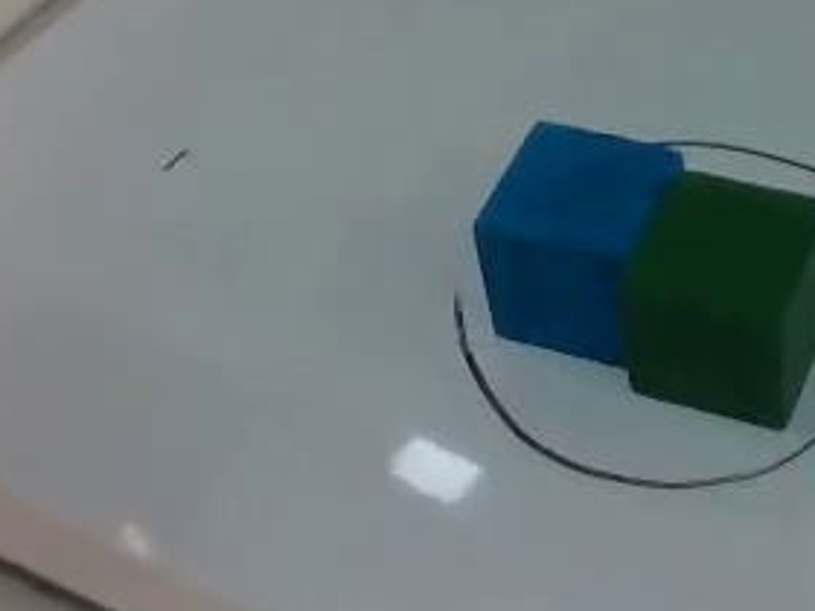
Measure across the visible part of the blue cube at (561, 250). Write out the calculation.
Physical span ≈ 6.6 cm
Endpoints: (532, 343), (598, 135)
Span in the image = √((598 − 532)² + (343 − 135)²) = 218 px
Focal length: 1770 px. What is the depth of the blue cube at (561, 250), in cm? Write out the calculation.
Distance = focal length × physical span / span in the image = 1770 × 6.6 / 218 = 53.6 cm
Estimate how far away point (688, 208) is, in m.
0.507
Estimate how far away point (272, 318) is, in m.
0.565
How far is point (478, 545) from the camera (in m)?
0.493
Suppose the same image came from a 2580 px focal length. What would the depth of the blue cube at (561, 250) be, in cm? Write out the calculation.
Distance = focal length × physical span / span in the image = 2580 × 6.6 / 218 = 78.1 cm
